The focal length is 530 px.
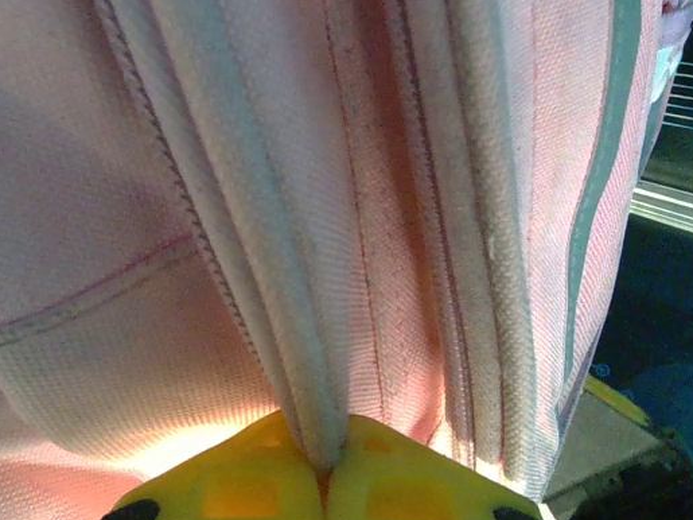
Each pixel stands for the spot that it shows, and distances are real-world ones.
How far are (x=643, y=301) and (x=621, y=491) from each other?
0.606 m

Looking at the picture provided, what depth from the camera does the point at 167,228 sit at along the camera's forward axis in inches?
3.06

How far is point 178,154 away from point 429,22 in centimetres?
3.7

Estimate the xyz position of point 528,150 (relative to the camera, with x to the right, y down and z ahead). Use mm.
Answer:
(31, -19, 90)

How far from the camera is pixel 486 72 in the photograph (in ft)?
0.235

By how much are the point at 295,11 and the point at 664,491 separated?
249mm

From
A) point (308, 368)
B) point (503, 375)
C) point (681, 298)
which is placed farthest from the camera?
point (681, 298)

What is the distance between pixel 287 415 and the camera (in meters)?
0.080

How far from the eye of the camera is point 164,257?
0.080 m

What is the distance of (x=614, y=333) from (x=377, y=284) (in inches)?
30.54

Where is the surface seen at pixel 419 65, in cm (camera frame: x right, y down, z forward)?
(1.0, -2.7, 7.3)

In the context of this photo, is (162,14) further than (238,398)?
No

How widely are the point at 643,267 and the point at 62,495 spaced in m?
0.834

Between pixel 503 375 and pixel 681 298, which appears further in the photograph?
pixel 681 298

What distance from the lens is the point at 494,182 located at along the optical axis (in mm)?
79

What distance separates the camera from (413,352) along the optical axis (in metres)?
0.099

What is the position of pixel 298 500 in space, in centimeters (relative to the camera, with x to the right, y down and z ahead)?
(-0.6, 2.9, 6.4)

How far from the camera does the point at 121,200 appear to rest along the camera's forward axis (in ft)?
0.243

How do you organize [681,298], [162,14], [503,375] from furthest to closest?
[681,298], [503,375], [162,14]

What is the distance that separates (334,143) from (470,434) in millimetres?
67

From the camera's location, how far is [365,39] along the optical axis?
7.4 cm

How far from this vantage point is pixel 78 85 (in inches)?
2.57

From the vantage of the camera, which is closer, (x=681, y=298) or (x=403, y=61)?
(x=403, y=61)
